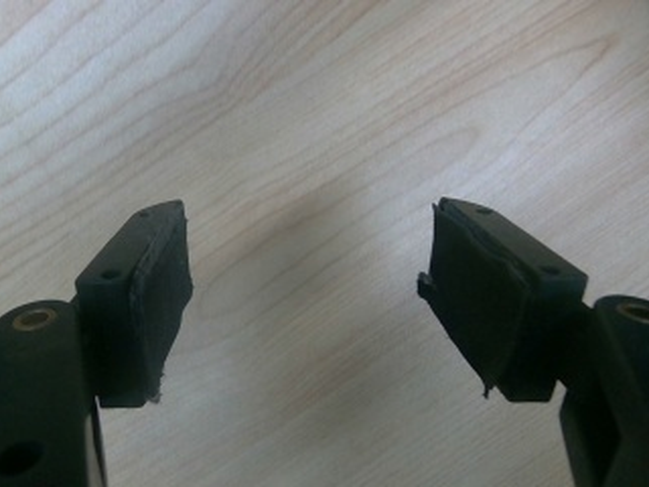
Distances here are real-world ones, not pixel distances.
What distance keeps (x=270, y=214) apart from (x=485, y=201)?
2.71 inches

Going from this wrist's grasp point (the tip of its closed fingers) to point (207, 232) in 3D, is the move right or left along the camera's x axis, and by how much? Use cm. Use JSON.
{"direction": "left", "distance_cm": 3.1}

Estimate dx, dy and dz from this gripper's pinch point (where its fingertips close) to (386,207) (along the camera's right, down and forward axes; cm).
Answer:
(2.5, -0.7, 3.5)

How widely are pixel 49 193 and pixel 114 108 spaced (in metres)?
0.033

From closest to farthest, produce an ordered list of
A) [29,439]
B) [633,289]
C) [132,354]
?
[29,439] → [132,354] → [633,289]

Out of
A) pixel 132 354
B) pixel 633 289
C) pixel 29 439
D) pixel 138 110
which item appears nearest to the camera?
pixel 29 439

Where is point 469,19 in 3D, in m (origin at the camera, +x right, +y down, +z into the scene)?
(0.044, -0.068, 0.138)

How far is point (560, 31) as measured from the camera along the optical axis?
14.2 cm

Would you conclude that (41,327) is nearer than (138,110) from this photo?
Yes

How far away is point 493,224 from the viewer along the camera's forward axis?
9.5cm

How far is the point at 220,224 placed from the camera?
0.137 m

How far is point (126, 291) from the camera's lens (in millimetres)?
70

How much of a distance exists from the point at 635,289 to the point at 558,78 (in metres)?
0.075

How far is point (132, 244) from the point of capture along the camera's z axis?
82mm

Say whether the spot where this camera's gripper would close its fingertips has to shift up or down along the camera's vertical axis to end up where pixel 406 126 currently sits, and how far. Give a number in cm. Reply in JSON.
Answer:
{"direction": "up", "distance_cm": 3.2}

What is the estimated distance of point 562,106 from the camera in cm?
14.5

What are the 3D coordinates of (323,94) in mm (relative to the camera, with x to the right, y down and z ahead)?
(-1, -46, 136)

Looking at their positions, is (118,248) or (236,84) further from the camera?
(236,84)

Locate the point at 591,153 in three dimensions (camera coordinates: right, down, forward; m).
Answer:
(0.085, -0.029, 0.148)

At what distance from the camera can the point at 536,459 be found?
16.0cm

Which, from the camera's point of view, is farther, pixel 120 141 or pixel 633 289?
pixel 633 289

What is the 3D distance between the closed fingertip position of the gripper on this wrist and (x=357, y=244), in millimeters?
39

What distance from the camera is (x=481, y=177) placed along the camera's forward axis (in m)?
0.145

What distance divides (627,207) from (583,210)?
0.015 m

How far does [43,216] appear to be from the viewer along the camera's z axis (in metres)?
0.129

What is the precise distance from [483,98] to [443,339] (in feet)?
0.257

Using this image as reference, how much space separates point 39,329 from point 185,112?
0.084m
